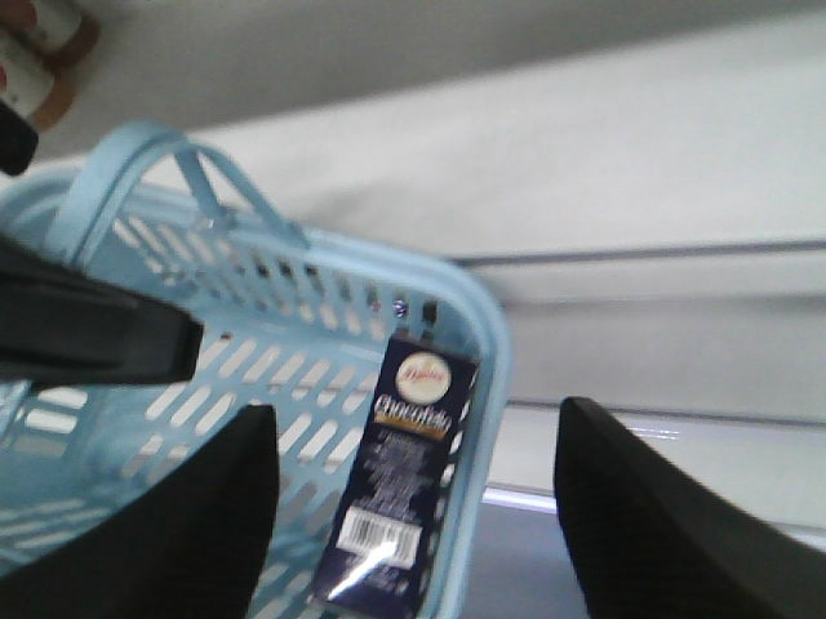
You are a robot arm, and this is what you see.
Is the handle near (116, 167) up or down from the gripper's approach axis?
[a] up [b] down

a

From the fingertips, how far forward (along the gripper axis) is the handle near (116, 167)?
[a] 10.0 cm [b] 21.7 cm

a

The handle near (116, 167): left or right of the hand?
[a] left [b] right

a

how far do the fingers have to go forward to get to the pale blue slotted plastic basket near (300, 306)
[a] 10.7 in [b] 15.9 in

a

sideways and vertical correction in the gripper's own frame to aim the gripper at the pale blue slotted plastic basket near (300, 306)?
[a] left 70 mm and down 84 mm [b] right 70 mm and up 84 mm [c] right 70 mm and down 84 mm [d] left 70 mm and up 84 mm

a

